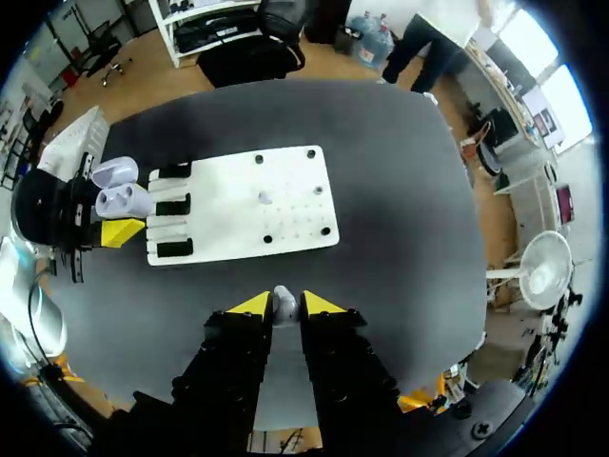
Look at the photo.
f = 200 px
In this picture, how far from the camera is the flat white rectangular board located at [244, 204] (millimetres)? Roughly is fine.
283 millimetres
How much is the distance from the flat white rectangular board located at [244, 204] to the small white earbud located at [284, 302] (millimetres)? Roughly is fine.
194 millimetres
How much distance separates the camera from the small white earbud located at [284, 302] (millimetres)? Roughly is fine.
116 millimetres
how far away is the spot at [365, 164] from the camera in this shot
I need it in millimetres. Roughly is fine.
318 millimetres
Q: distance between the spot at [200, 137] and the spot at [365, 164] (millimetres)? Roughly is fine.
292 millimetres
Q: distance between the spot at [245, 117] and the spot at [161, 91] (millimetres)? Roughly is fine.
1672 millimetres
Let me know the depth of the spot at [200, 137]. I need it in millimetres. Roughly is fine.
307 millimetres
